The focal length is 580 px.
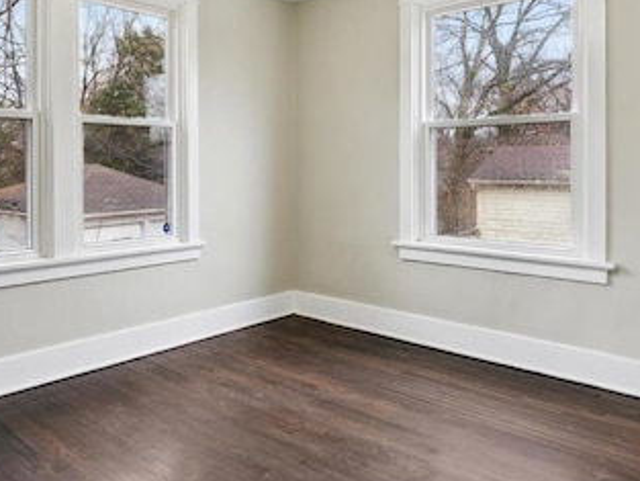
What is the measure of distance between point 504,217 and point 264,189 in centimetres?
167

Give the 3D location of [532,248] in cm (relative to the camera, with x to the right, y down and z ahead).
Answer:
(122, 2, 385)

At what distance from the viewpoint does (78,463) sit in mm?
2342

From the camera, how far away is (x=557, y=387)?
11.8 ft

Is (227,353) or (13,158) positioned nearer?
(13,158)

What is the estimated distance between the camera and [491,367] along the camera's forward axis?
3885 mm

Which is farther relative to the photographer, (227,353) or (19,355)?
(227,353)

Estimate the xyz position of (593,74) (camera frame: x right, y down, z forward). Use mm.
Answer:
(1456, -932, 3468)

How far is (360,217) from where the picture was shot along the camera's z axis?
4461 millimetres

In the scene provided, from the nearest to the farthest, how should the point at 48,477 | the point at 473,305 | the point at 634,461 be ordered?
the point at 48,477 → the point at 634,461 → the point at 473,305

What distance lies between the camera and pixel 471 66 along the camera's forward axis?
156 inches

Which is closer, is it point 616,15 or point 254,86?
point 616,15

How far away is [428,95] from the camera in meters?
4.14

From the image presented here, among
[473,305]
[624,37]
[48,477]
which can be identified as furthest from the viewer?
[473,305]

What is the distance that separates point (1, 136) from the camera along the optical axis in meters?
2.83

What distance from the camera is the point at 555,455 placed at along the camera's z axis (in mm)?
2806

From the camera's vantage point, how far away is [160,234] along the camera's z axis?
151 inches

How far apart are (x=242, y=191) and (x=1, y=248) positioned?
1863mm

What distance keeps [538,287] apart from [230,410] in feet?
6.47

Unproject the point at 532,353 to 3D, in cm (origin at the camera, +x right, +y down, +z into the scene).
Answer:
(119, 63, 385)

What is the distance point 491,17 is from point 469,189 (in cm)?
111

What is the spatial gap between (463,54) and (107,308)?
9.26 ft

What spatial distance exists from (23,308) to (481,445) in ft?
7.64
